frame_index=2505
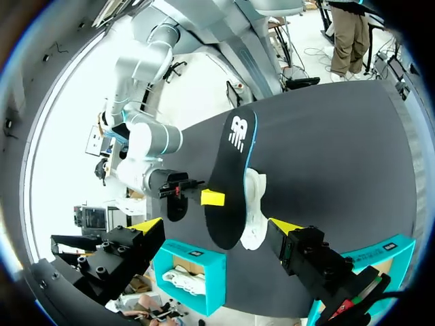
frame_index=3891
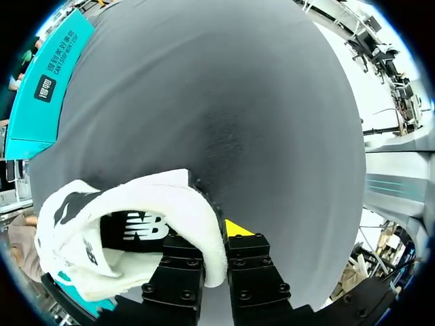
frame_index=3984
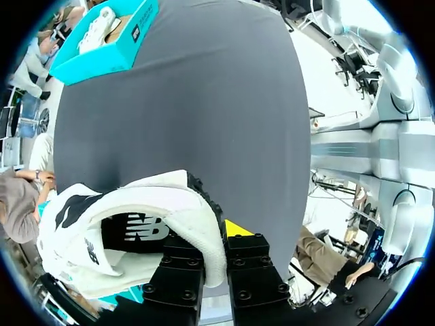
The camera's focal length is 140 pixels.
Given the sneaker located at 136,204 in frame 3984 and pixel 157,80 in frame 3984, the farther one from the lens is pixel 157,80 in frame 3984.
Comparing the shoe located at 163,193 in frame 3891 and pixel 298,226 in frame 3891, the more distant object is pixel 298,226 in frame 3891.
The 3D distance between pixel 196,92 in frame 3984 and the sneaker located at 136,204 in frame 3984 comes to 36.7cm.
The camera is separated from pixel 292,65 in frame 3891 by 17.0cm.
